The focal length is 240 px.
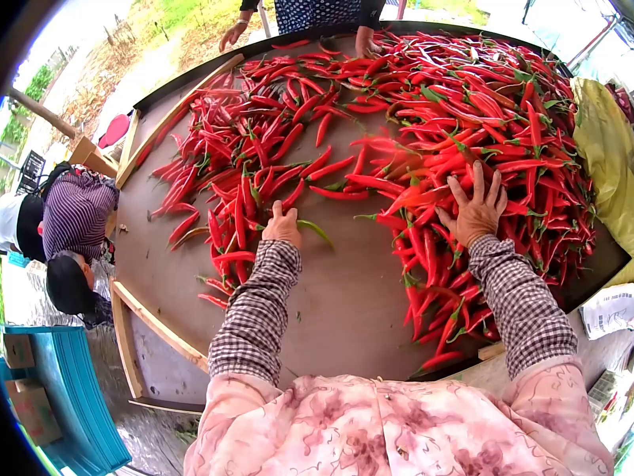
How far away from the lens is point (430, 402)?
0.635 ft

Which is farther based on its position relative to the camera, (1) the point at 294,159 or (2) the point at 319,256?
(1) the point at 294,159

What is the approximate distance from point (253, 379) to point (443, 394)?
216 millimetres

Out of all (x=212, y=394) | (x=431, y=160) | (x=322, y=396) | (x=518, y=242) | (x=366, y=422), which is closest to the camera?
(x=366, y=422)

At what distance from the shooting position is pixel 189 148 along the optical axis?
60.6cm

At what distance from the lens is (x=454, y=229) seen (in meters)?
0.40

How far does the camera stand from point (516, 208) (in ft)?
1.08

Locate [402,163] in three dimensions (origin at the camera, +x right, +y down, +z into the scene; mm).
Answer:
(186, -167, 498)

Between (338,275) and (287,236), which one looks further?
(338,275)

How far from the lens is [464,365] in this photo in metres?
0.42

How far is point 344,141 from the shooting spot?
1.898 ft

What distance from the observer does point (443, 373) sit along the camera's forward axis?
42.6 cm

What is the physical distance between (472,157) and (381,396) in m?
0.41

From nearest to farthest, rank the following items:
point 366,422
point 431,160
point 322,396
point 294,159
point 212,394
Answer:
point 366,422, point 212,394, point 322,396, point 431,160, point 294,159

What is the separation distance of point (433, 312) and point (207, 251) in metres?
0.54

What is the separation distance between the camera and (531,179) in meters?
0.33

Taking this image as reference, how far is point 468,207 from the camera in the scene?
0.37 metres

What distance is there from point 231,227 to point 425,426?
534 mm

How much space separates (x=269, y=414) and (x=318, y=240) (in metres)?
0.38

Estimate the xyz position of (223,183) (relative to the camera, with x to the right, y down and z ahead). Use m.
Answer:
(-0.250, -0.143, 0.603)

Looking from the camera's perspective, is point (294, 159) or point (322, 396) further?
point (294, 159)

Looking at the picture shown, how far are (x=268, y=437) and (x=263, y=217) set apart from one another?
17.82 inches

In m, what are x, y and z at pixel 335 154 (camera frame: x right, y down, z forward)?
(0.043, -0.208, 0.581)
